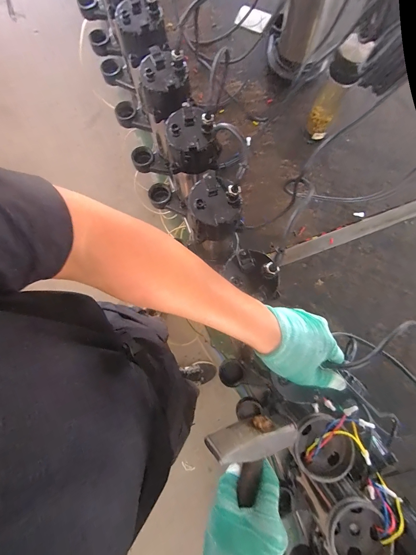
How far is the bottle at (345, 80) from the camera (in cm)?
57.7
